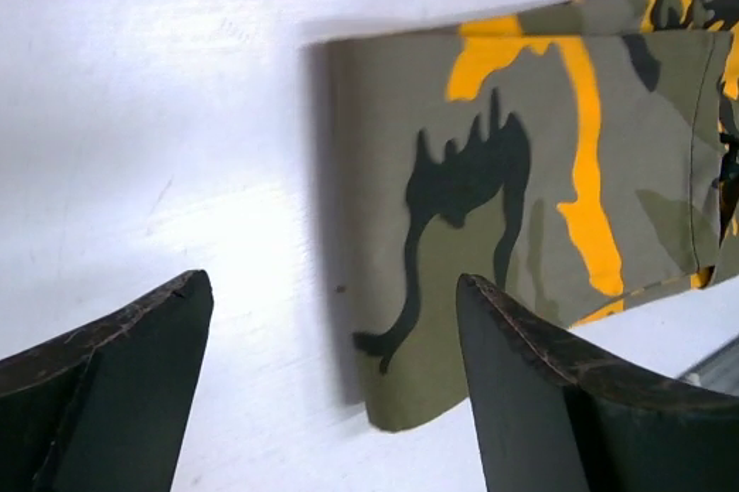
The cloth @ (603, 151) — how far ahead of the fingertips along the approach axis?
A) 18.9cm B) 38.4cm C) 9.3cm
A
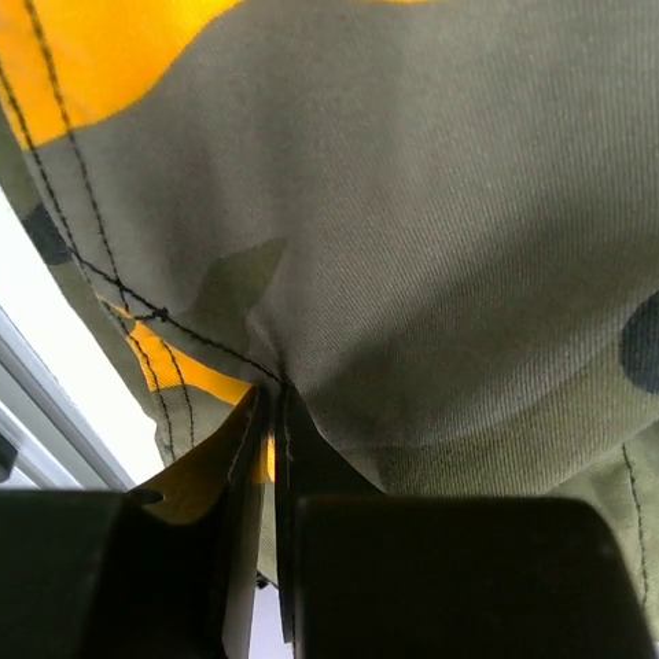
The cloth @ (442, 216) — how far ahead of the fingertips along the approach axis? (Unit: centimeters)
0.6cm
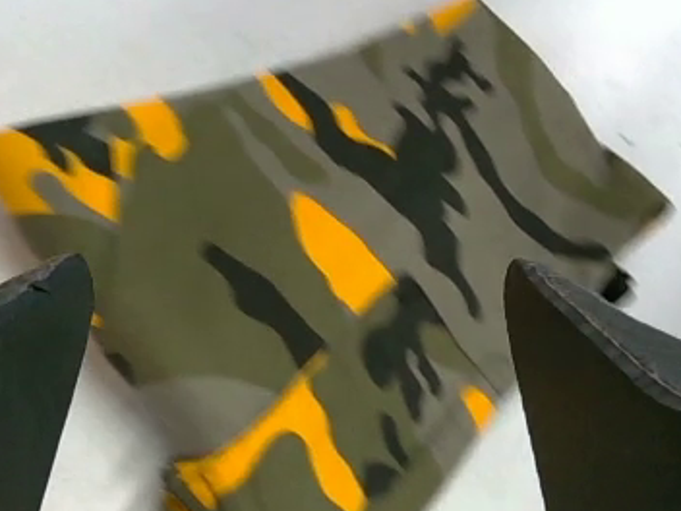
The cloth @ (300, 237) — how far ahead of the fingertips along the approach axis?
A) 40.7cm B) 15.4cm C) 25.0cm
B
